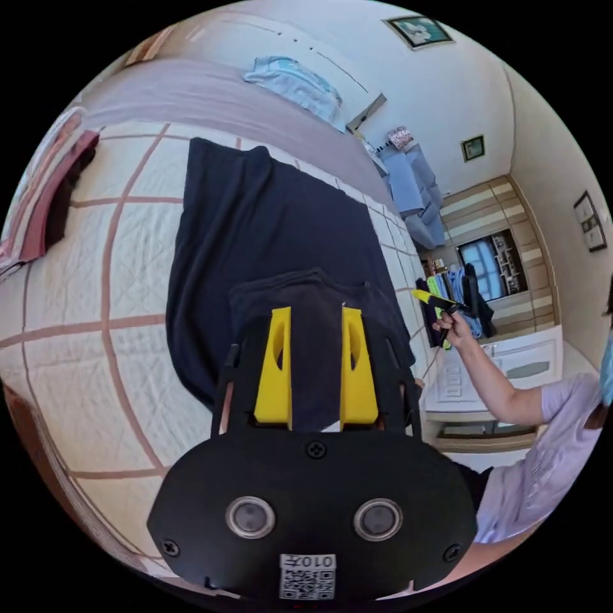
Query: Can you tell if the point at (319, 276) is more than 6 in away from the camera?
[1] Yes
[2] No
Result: 1
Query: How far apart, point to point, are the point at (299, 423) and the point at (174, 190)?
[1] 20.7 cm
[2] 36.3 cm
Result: 2
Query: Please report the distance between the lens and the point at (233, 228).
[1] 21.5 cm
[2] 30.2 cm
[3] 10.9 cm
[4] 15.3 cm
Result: 1
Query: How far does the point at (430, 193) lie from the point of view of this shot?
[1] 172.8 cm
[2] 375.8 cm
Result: 1
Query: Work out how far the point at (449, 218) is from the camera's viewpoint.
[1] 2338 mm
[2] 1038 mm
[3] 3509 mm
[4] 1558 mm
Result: 1
